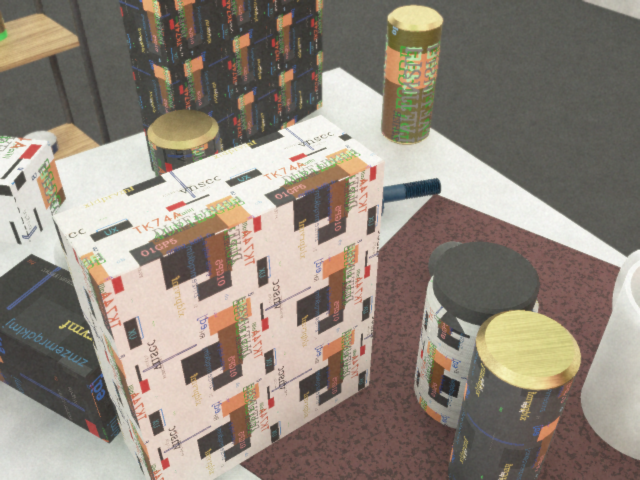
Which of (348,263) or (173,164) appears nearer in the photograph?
(348,263)

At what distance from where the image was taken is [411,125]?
2.388ft

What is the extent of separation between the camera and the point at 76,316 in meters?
0.464

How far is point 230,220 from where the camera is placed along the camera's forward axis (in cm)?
33.9

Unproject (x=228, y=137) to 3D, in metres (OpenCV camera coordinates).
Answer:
(-0.091, -0.102, 0.700)

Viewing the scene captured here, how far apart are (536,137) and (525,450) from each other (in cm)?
210.5

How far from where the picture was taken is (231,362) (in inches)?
15.51

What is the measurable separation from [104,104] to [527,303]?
234.3cm

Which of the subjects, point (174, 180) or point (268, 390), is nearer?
point (174, 180)

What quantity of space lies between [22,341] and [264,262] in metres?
0.189

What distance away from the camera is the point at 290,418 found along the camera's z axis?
1.527 feet

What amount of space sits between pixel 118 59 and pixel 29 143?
229.6 centimetres

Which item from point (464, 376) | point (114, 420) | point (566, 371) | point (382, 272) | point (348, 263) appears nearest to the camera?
point (566, 371)

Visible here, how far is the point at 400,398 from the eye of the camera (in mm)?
498

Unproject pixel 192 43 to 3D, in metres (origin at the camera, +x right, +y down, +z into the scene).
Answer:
(-0.111, -0.171, 0.610)

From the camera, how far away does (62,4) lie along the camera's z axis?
318.4cm

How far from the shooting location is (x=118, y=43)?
2.881 meters
